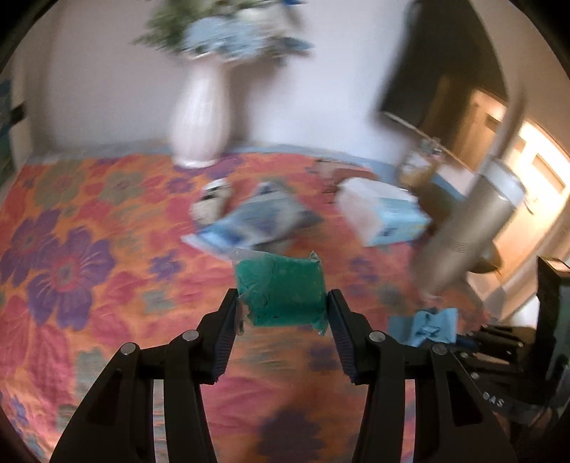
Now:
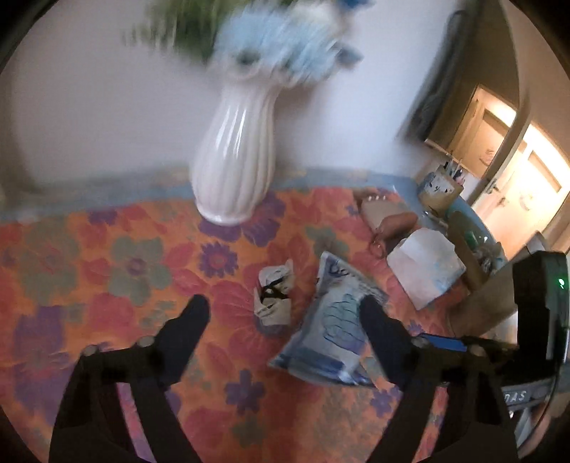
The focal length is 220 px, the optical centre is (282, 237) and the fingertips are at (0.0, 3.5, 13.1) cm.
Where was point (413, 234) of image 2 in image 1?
[359, 177]
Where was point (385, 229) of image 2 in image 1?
[337, 179]
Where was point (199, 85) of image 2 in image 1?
[179, 74]
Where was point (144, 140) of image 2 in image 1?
[142, 114]
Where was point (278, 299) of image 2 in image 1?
[209, 199]
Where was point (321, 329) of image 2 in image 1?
[236, 213]
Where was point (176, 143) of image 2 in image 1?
[163, 116]
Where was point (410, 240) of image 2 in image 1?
[353, 179]
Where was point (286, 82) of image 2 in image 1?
[226, 62]
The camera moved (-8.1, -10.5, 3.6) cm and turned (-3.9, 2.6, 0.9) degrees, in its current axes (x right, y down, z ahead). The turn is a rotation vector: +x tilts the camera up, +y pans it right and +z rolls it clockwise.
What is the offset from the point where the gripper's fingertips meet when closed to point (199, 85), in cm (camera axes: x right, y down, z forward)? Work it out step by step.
In image 1: (179, 74)
Lens distortion: too large to triangulate
Estimated depth ~ 20.6 cm
Right of the camera ~ -10.1 cm
Down from the camera ~ -18.6 cm
Offset = (right, down, depth) - fingertips = (-10.1, -18.6, 20.6) - (0.0, 3.5, 13.1) = (-10.1, -22.1, 7.5) cm
Between the fingers? no
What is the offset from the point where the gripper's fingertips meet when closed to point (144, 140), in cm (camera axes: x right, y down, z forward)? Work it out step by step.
In image 1: (142, 114)
Lens distortion: too large to triangulate
Estimated depth ~ 22.5 cm
Right of the camera ~ -18.1 cm
Down from the camera ~ -12.8 cm
Offset = (right, down, depth) - fingertips = (-18.1, -12.8, 22.5) - (0.0, 3.5, 13.1) = (-18.1, -16.3, 9.4) cm
Between the fingers? no
